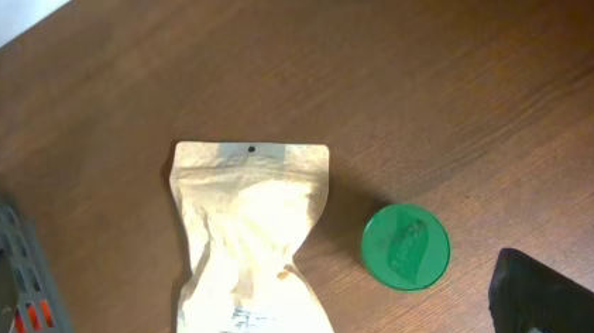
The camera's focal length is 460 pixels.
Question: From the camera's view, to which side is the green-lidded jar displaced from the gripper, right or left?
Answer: Right

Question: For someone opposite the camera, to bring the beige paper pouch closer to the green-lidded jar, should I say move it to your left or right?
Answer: Left

